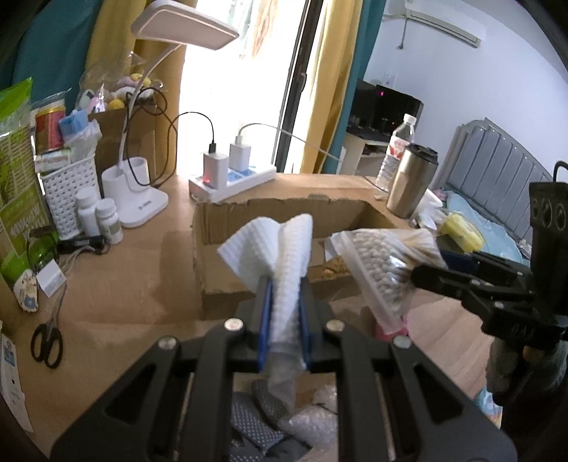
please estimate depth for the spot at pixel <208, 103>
152.7cm
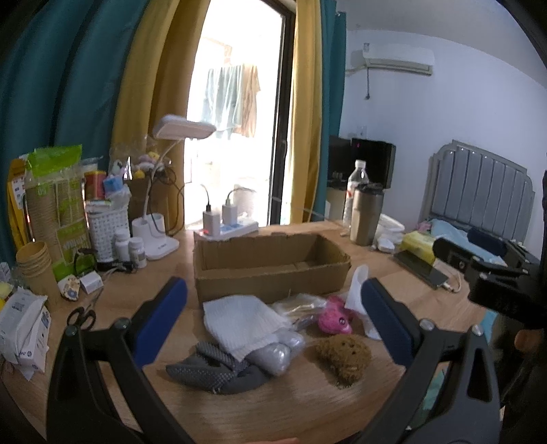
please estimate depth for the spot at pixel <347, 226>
65.7cm
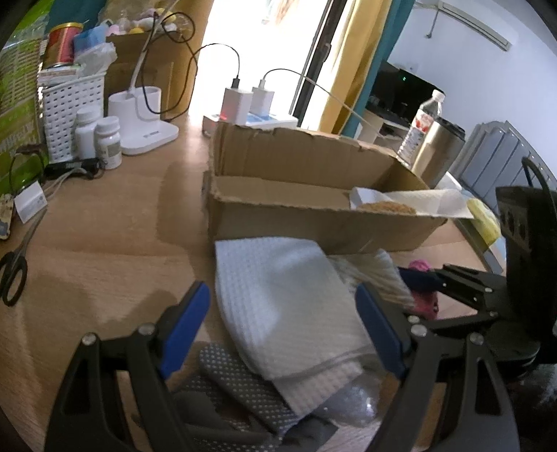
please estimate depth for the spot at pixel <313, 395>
8.8cm
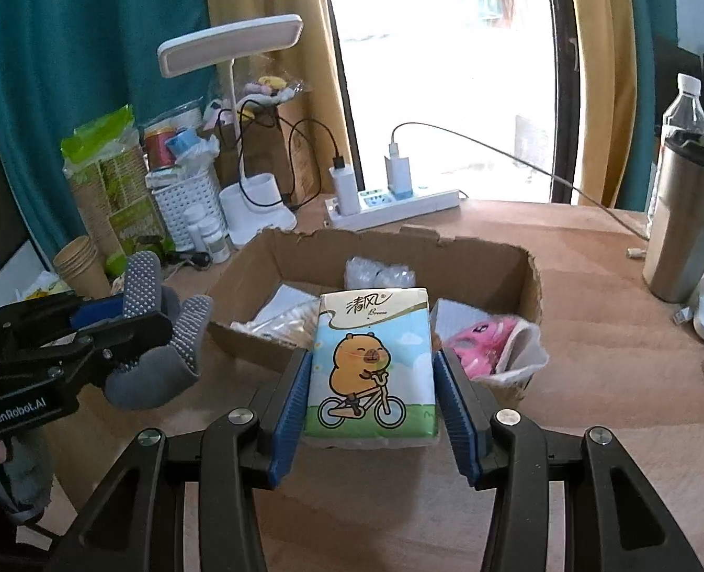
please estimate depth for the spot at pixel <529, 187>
175.7cm
